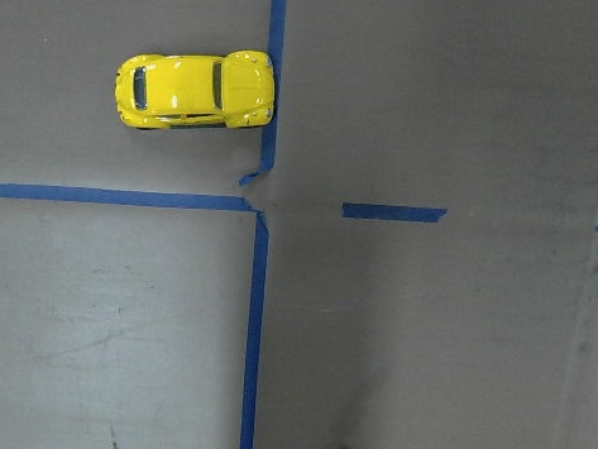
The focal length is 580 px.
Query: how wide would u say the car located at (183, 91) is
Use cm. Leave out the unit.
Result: 4.3
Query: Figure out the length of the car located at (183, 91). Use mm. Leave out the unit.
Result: 105
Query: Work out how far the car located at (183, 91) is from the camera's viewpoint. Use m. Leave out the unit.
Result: 0.374
